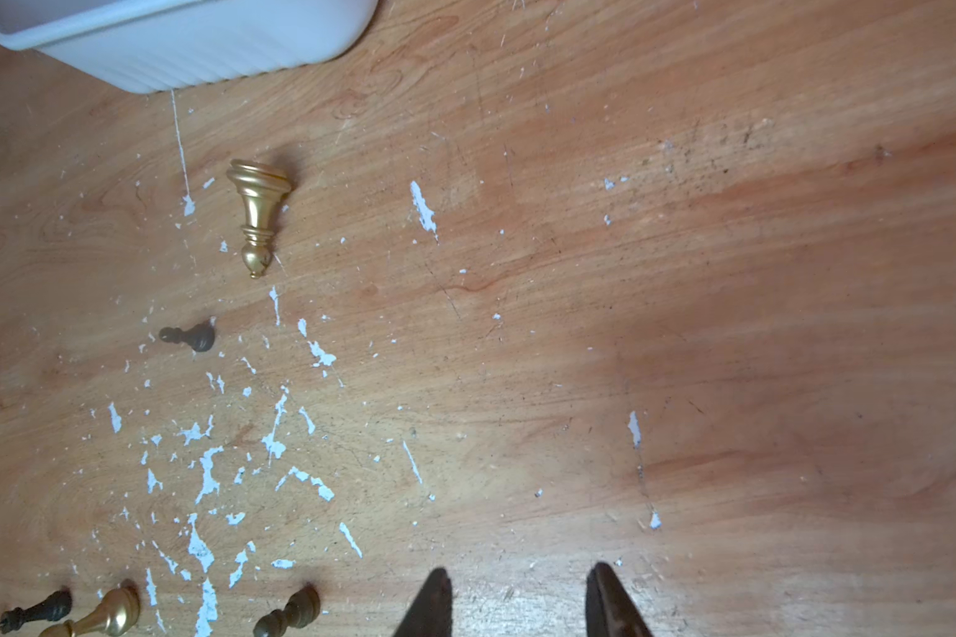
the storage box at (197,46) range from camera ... 22 centimeters
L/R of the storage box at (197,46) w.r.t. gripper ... Left
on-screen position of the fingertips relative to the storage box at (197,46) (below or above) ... Below
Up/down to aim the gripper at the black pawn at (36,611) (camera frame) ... Down
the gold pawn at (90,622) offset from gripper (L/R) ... 25 centimeters to the left
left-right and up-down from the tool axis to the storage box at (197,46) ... 17 centimeters to the left / 12 centimeters up
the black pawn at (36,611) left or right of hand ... Left
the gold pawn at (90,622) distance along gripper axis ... 9 centimeters
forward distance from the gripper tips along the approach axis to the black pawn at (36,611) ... 10 centimeters
